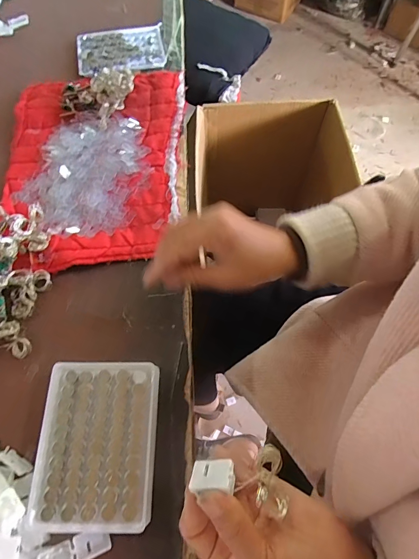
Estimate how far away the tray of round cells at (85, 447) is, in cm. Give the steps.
Opposite edges: (93, 363), (93, 533)
Actual span ≈ 15.1 cm
Span in the image = 533 - 363 = 170 px
Focal length ≈ 350 px
Depth = focal length · actual span / span in the image = 350 · 15.1 / 170 = 31.1 cm
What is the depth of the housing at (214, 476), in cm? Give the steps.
Opposite edges: (190, 478), (235, 478)
Actual span ≈ 2.9 cm
Span in the image = 235 - 190 = 45 px
Depth = focal length · actual span / span in the image = 350 · 2.9 / 45 = 22.6 cm
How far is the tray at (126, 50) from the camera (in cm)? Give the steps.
Opposite edges: (76, 56), (163, 44)
Actual span ≈ 13.5 cm
Span in the image = √((163 - 76)² + (56 - 44)²) = 88 px
Depth = focal length · actual span / span in the image = 350 · 13.5 / 88 = 53.7 cm
